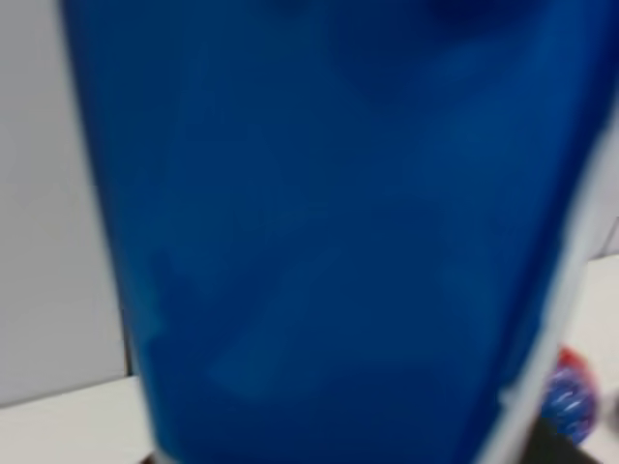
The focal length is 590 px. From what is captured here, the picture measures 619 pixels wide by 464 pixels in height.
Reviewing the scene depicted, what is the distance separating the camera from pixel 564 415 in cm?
25.4

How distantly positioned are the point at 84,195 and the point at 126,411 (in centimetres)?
12.3

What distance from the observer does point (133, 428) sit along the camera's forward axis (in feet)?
1.044

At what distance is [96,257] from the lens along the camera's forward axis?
31.0cm

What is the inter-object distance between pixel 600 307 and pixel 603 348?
0.052m

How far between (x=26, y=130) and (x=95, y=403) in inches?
6.16

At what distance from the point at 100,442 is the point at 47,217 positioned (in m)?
0.120

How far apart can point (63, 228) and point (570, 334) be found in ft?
1.145

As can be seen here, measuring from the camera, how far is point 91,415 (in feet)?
1.056

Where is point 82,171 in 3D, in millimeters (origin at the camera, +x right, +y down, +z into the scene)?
(-107, -27, 281)

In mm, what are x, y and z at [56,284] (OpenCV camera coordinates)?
(-131, 30, 308)

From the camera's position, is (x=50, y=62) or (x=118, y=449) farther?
(x=118, y=449)

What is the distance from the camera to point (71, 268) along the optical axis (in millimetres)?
307

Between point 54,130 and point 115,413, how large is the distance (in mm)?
157

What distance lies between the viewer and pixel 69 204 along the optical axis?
287 millimetres

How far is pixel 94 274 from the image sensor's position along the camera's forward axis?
315 mm

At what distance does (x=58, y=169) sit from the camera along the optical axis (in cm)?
27.6

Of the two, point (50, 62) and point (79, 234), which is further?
point (79, 234)

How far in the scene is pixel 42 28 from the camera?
24.1cm

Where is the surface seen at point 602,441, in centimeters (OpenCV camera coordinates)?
(17.2, 12.5, 34.8)

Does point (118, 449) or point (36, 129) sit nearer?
point (36, 129)
